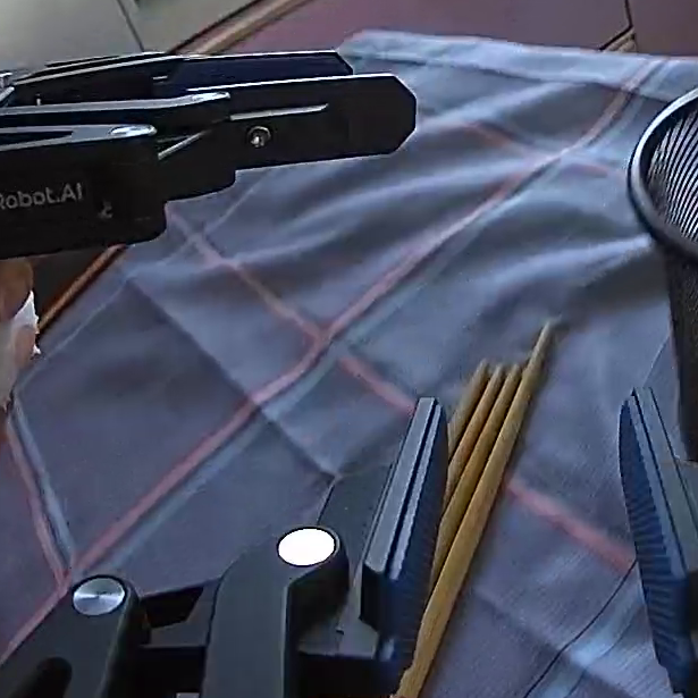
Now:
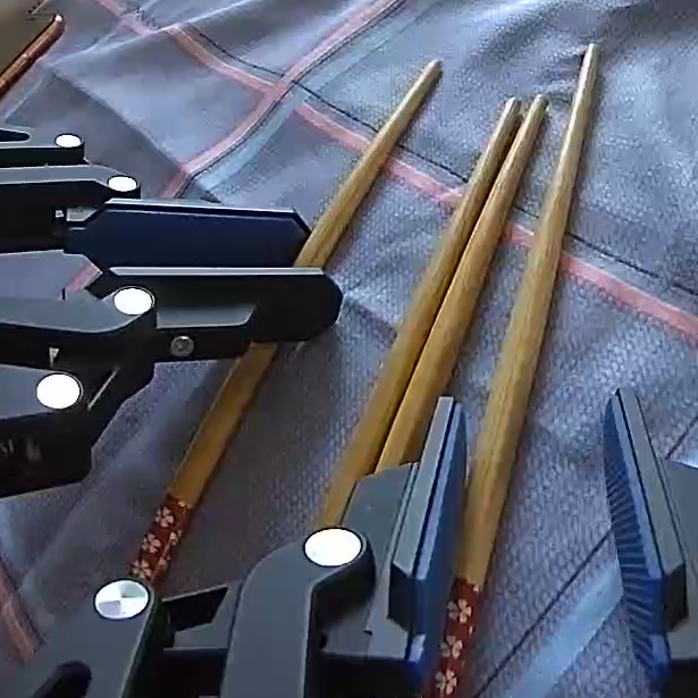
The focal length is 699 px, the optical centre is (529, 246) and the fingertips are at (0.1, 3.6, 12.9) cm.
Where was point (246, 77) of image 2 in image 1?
[298, 321]
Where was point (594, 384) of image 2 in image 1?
[526, 577]
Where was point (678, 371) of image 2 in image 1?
[593, 577]
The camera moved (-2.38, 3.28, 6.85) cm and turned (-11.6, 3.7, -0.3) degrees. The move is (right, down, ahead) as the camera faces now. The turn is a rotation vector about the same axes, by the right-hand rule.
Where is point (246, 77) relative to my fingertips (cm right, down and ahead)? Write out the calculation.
In image 1: (298, 321)
Lens distortion: too large to triangulate
Depth by eye: about 23.0 cm
Right of the camera: about -10.1 cm
Down from the camera: about -6.1 cm
From the fingertips = (right, down, depth) - fingertips = (-10.1, -6.1, 23.0) - (0.1, 3.6, 12.9) = (-10.2, -9.7, 10.1) cm
Is that point where the fingertips would close? no
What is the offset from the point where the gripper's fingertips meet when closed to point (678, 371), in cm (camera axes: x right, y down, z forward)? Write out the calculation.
In image 1: (593, 577)
Lens distortion: large, but it has little effect on this depth
Without the rotation = (593, 577) rotated by (11.6, -3.7, 0.3) degrees = (543, 416)
Shift in x = 543 - 678 = -135 px
Pixels from centre = 543 - 529 = 14 px
Depth = (focal length * move right - pixels from centre * move ahead) / shift = (699 * (-2.38) - 14 * 6.85) / (-135) = (-1663.62 - 95.9) / (-135) = -1759.52 / (-135) = 13.0 cm
Right of the camera = (x - centre x) * depth / focal length = (678 - 529) * 13.0 / 699 = 2.8 cm
Down from the camera = (y - centre y) * depth / focal length = (371 - 246) * 13.0 / 699 = 2.3 cm
From the fingertips = (right, down, depth) - fingertips = (2.8, 2.3, 13.0) - (0.1, 3.6, 12.9) = (2.7, -1.3, 0.1) cm
Is that point where the fingertips would close? maybe
